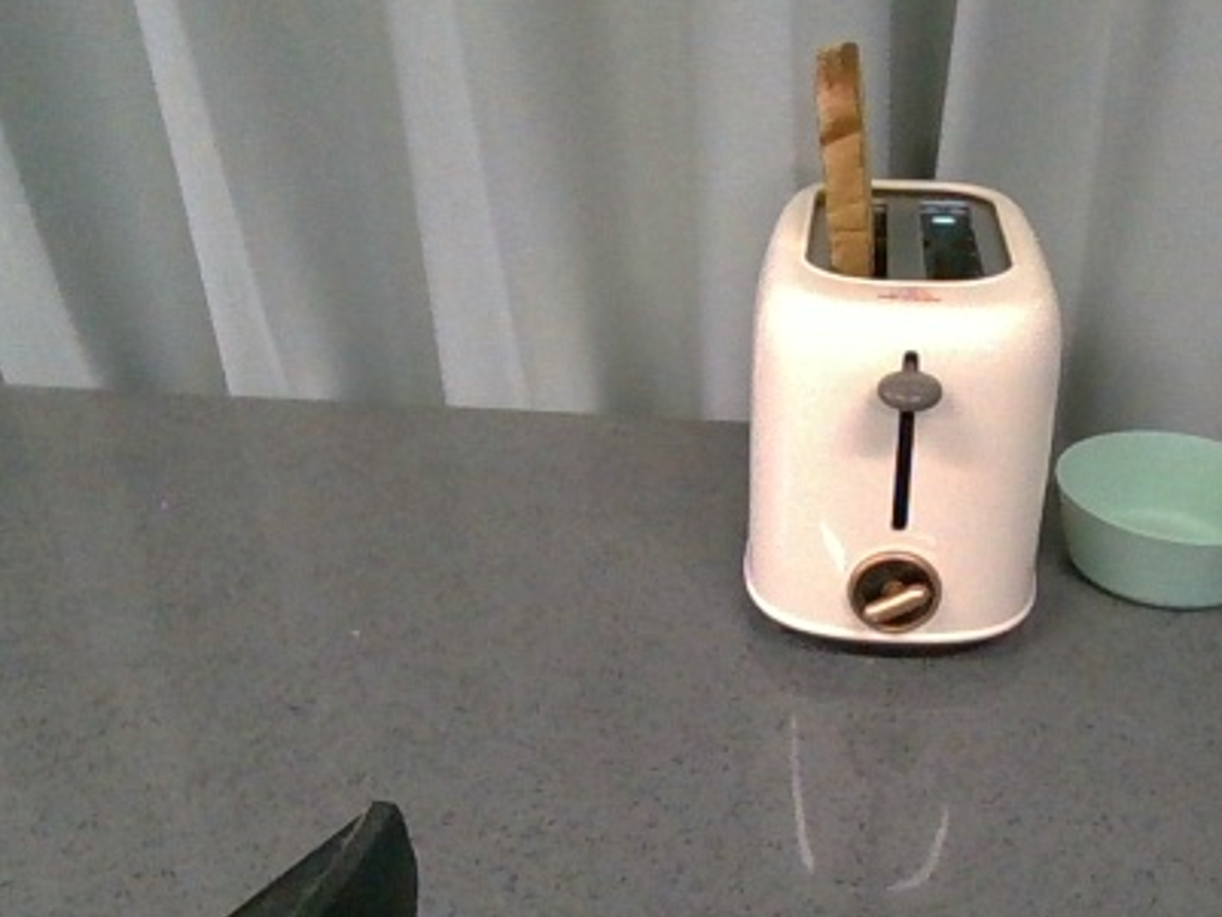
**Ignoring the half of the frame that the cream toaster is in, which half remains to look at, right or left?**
left

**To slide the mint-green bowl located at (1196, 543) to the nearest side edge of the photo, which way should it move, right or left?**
right

